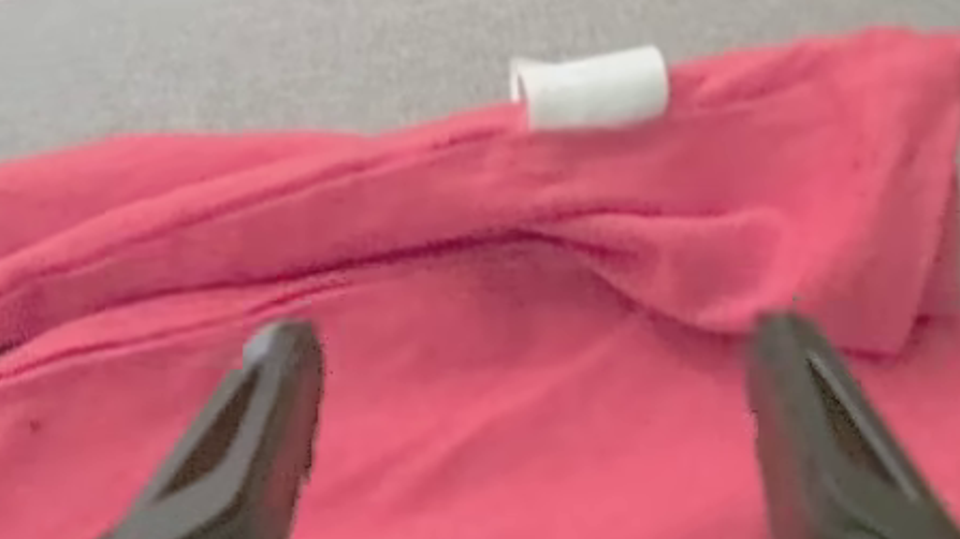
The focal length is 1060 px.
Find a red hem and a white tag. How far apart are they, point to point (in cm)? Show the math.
Red hem: at (645, 479), depth ≈ 16.3 cm
White tag: at (593, 89), depth ≈ 18.2 cm
Difference across the image ≈ 6.4 cm
Depth difference = 18.2 − 16.3 = 1.9 cm
Straight-line distance = √(difference across the image² + depth difference²) = √(6.4² + 1.9²) = 6.7 cm
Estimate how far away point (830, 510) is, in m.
0.08
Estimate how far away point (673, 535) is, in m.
0.15
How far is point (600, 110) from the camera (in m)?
0.18
